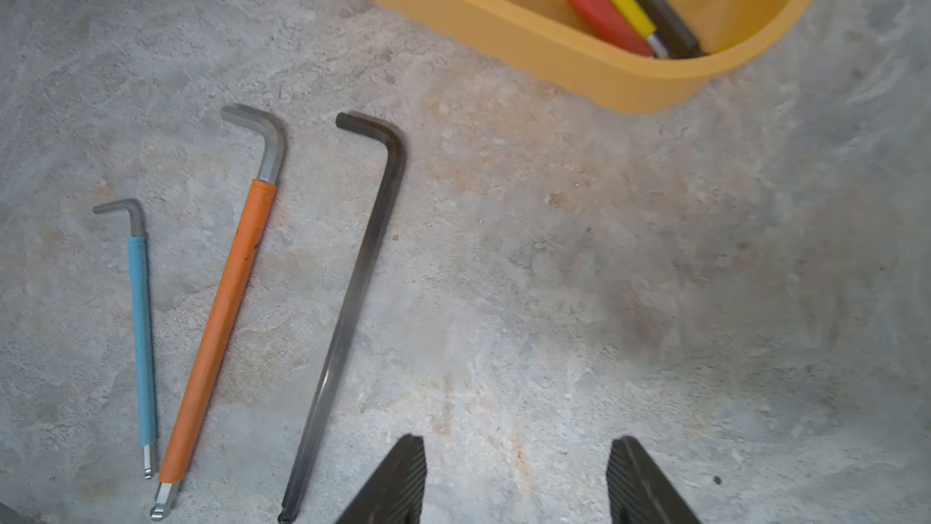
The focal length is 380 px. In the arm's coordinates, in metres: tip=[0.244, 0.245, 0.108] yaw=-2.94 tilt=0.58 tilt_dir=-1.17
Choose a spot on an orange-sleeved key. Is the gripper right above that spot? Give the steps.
Orange-sleeved key: at (239, 114)
Where the gripper would land: (545, 362)
Gap right in the picture ≈ -0.175 m
Gap up in the picture ≈ 0.126 m
Picture right, in the arm's axes = (cos(yaw), sin(yaw)) = (cos(-2.94), sin(-2.94)) = (-0.980, -0.200)
Picture up, in the arm's axes = (-sin(yaw), cos(yaw)) = (0.200, -0.980)
Move = gap right * picture right + gap up * picture up = -0.175 * (-0.980, -0.200) + 0.126 * (0.200, -0.980) = (0.197, -0.088) m
Goal = tip + move = (0.244, 0.245) + (0.197, -0.088) = (0.441, 0.157) m
Length of the move = sqrt(0.197^2 + (-0.088)^2) = 0.216 m
Lined up (within 0.02 m)? 0.216 >= 0.02, so no
